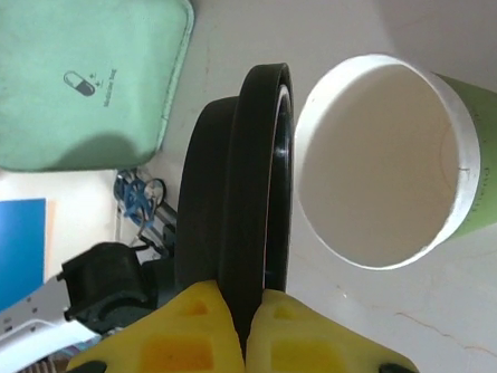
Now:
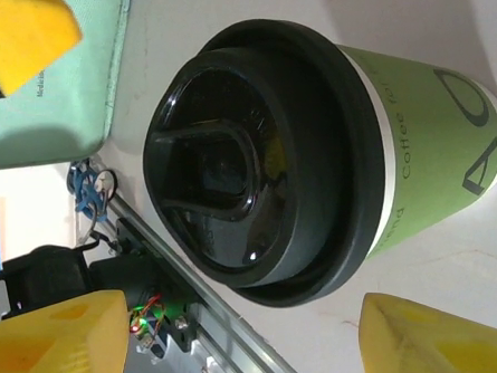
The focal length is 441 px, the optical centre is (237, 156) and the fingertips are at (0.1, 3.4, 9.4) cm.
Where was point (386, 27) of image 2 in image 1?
[446, 53]
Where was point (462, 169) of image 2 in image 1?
out of view
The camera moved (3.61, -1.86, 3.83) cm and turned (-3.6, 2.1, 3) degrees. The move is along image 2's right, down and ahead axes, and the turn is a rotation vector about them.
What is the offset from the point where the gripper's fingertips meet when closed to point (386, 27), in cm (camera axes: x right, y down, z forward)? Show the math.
Match in image 1: (446, 53)
Lens distortion: small
Without the rotation = (446, 53) rotated by (3.6, -2.1, -3) degrees = (424, 15)
Disparity in x = 424 − 386 = 38 px
Pixels from centre = 424 − 237 = 187 px
Depth = (focal length × move right − pixels from centre × move ahead) ÷ disparity = (441 × 3.61 − 187 × 3.83) ÷ 38 = (1592.01 − 716.21) ÷ 38 = 875.8 ÷ 38 = 23.0 cm
Right of the camera = (x − centre x) × depth ÷ focal length = (386 − 237) × 23.0 ÷ 441 = 7.8 cm
Down from the camera = (y − centre y) × depth ÷ focal length = (27 − 156) × 23.0 ÷ 441 = -6.7 cm
From the fingertips = (right, down, depth) − fingertips = (7.8, -6.7, 23.0) − (0.1, 3.4, 9.4) = (7.7, -10.1, 13.6) cm
Between the fingers? no
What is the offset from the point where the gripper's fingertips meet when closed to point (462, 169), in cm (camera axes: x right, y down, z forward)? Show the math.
Match in image 1: out of view, so can't triangulate
Estimated depth ≈ 14.4 cm
Right of the camera = (x − centre x) × depth ÷ focal length = (462 − 237) × 14.4 ÷ 441 = 7.3 cm
Down from the camera = (y − centre y) × depth ÷ focal length = (169 − 156) × 14.4 ÷ 441 = 0.4 cm
From the fingertips = (right, down, depth) − fingertips = (7.3, 0.4, 14.4) − (0.1, 3.4, 9.4) = (7.2, -3.0, 5.0) cm
Between the fingers? no
